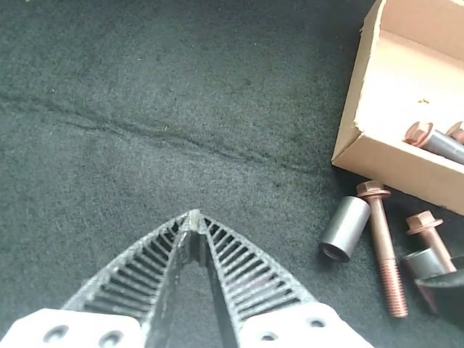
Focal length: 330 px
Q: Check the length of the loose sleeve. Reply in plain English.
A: The actual length of the loose sleeve is close to 38 millimetres.
